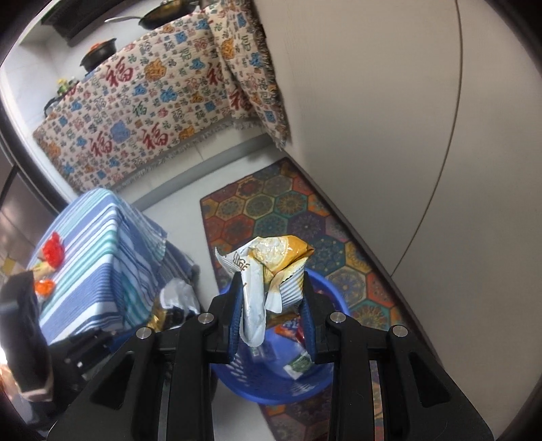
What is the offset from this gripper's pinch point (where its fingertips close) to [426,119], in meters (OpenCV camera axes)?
(0.198, -0.170, 0.051)

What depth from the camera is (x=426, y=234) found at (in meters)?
0.281

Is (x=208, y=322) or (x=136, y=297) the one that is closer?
(x=208, y=322)

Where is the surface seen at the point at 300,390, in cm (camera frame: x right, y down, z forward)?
(5.4, 28.0, 26.5)

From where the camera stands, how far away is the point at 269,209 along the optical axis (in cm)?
83.3

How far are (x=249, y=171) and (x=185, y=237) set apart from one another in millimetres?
450

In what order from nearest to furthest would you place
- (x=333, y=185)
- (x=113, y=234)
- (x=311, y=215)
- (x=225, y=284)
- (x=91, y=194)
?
1. (x=113, y=234)
2. (x=91, y=194)
3. (x=333, y=185)
4. (x=225, y=284)
5. (x=311, y=215)

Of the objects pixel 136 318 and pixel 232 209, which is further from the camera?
pixel 232 209

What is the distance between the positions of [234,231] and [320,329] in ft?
2.476

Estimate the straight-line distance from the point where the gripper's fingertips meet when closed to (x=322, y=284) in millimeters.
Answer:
244

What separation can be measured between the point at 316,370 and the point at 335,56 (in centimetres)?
65.9

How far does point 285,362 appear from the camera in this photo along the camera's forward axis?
447mm

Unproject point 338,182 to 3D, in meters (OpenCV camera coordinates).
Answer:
(0.191, -0.116, 0.537)

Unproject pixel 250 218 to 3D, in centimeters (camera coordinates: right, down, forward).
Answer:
(-7.3, -2.3, 82.8)

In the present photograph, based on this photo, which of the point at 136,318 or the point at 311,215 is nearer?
the point at 136,318

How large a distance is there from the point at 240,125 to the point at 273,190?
32.9 cm

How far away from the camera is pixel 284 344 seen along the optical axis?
1.586 feet

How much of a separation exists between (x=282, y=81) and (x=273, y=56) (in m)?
0.083

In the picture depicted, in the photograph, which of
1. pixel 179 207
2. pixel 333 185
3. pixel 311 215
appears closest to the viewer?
pixel 333 185

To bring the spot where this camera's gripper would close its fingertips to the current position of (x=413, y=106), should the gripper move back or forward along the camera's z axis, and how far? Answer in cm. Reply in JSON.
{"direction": "forward", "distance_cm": 5.9}

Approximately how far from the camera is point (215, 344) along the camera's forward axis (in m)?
0.064

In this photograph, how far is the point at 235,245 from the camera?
0.770 meters

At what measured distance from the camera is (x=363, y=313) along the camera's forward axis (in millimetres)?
515

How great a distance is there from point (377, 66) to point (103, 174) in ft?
3.712

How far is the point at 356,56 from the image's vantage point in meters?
0.220

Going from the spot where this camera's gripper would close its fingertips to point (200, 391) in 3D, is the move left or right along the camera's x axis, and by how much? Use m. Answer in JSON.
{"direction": "left", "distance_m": 0.020}

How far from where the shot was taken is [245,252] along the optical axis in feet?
0.392
